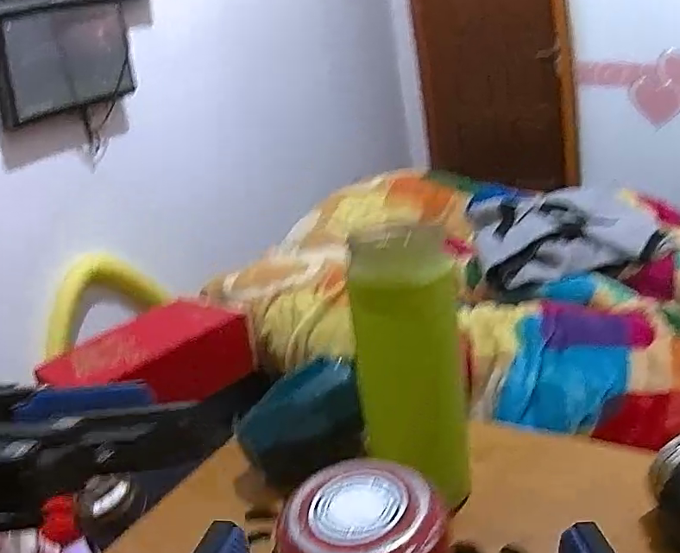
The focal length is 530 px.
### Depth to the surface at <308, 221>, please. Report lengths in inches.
46.6 inches

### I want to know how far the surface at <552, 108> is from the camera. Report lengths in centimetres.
255.3 centimetres

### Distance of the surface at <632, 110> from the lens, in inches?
73.3 inches

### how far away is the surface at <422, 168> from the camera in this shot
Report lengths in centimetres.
307.2 centimetres

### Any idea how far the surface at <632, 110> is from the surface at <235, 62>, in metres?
1.530 metres

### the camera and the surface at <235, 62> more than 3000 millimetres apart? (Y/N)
N

